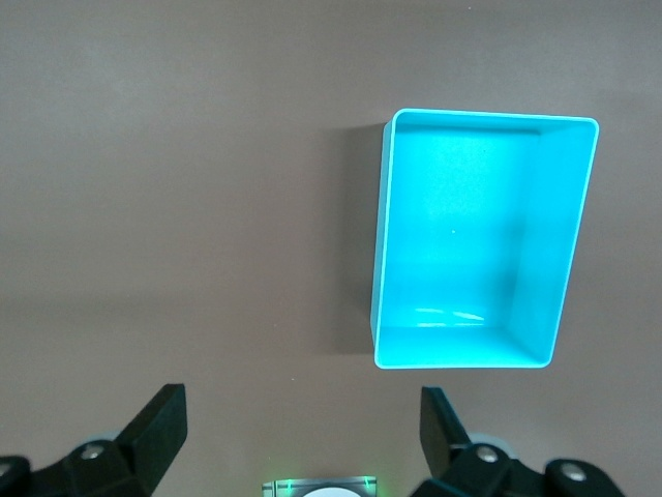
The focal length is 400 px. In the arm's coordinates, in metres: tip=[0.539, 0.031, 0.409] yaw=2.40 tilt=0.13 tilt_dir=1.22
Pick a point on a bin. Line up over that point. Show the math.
Bin: pixel (381, 249)
Going straight down, the gripper lands at: (307, 223)
Error right in the picture ≈ 0.093 m
Error up in the picture ≈ -0.023 m
Picture right, in the arm's axes = (cos(yaw), sin(yaw)) = (cos(2.40), sin(2.40)) = (-0.737, 0.675)
Picture up, in the arm's axes = (-sin(yaw), cos(yaw)) = (-0.675, -0.737)
Move = error right × picture right + error up × picture up = 0.093 × (-0.737, 0.675) + (-0.023) × (-0.675, -0.737) = (-0.053, 0.080) m
Goal = tip + move = (0.539, 0.031) + (-0.053, 0.080) = (0.486, 0.111) m
Length of the move = √((-0.053)² + 0.080²) = 0.096 m
Lined up before the move (within 0.02 m)? 0.096 ≥ 0.02, so no
